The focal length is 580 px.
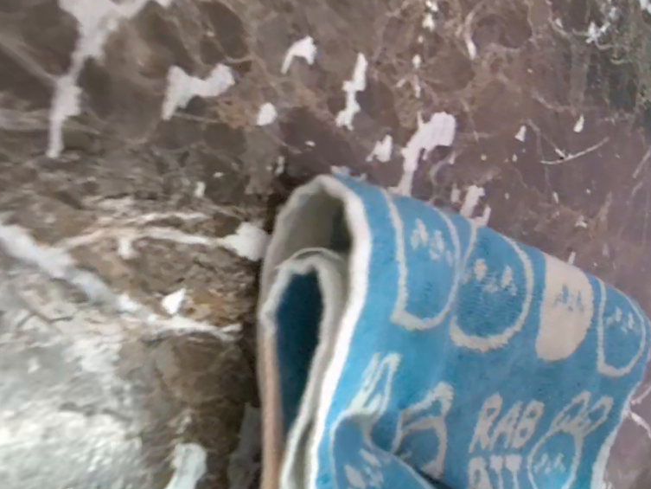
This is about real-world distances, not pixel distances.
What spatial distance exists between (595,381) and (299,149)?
8.08 inches

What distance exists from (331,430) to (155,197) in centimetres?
8.0

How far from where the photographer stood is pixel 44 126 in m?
0.109

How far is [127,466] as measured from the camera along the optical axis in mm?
147

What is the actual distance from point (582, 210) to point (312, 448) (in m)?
0.215

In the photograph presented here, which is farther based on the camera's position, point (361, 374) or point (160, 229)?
point (361, 374)

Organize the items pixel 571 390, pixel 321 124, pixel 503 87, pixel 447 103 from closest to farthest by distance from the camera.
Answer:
pixel 321 124
pixel 447 103
pixel 503 87
pixel 571 390

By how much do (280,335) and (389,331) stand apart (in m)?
0.038

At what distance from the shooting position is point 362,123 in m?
0.179

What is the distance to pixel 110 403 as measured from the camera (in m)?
0.138

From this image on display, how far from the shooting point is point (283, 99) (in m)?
0.154

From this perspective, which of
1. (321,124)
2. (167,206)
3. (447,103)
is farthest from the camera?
(447,103)

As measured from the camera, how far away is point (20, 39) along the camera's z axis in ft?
0.333

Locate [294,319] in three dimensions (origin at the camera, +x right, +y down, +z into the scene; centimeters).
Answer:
(-1.0, 1.8, 15.6)

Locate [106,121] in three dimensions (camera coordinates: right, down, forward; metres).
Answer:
(-0.048, -0.025, 0.119)

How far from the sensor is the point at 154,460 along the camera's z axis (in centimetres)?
15.3

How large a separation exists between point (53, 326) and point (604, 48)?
0.879ft

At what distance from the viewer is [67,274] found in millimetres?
121

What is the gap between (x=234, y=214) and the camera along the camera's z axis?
0.497 ft

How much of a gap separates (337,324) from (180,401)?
47 millimetres

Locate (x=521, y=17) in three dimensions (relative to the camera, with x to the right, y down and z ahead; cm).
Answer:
(7.1, -8.0, 23.0)

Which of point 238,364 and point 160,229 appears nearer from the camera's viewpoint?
point 160,229

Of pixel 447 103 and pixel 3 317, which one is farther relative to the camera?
pixel 447 103
